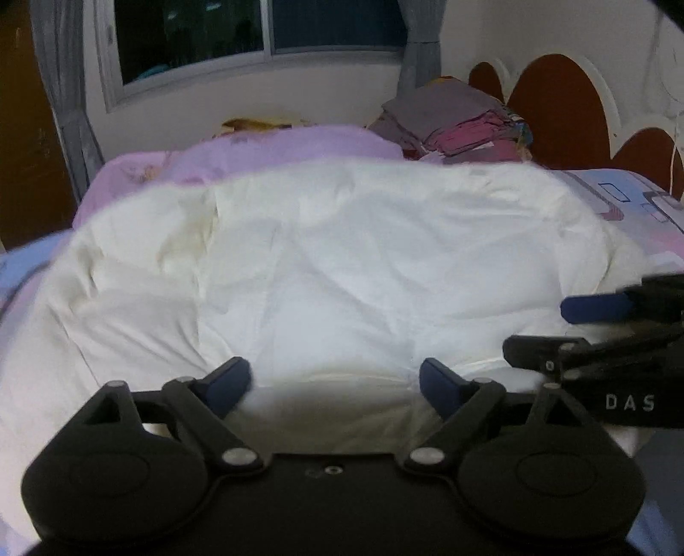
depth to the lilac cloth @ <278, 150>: 52.2 cm
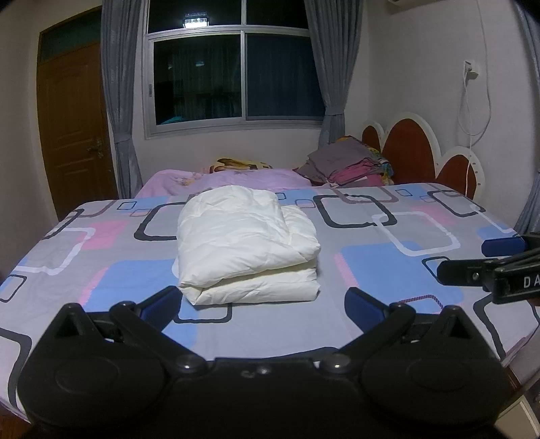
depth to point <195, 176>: 125.6 cm
